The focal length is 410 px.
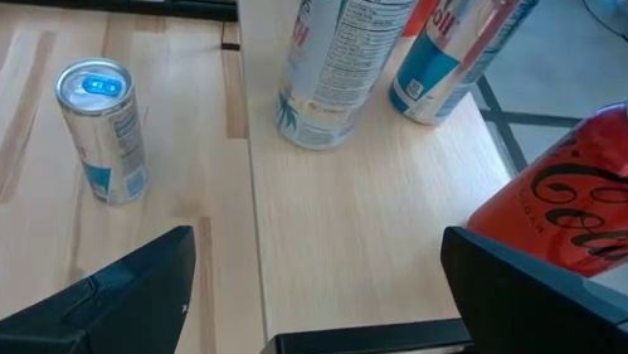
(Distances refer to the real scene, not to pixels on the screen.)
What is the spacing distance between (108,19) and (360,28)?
43.5 cm

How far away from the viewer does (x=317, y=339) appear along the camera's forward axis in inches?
7.22

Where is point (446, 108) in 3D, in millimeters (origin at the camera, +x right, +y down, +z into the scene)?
(97, -50, 307)

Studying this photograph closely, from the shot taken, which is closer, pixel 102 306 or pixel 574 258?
pixel 102 306

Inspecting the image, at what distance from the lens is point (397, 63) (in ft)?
1.174

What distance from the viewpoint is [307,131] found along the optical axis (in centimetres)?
26.9

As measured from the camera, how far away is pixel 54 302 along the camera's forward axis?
0.208 feet

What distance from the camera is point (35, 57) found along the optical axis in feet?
1.463

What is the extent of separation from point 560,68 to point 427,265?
2494mm

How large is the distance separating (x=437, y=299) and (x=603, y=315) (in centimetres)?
19.0

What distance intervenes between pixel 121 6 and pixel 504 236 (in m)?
0.513

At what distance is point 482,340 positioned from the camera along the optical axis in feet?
0.302

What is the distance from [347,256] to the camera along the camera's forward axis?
247 millimetres

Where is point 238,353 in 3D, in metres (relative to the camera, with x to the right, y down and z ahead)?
(-0.063, 0.146, 0.336)

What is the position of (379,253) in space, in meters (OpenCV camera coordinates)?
(0.040, 0.047, 0.253)

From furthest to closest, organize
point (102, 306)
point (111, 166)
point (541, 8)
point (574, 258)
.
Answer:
point (541, 8) > point (111, 166) > point (574, 258) > point (102, 306)

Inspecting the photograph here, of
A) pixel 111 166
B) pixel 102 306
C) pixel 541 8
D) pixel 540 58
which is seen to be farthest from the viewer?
pixel 541 8

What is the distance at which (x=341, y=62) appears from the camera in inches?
8.63

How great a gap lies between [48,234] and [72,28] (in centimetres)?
27.7

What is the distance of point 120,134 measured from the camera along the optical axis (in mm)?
301

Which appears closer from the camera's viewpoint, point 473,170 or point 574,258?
point 574,258

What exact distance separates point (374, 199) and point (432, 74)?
95 millimetres

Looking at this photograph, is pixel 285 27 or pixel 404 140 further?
pixel 285 27
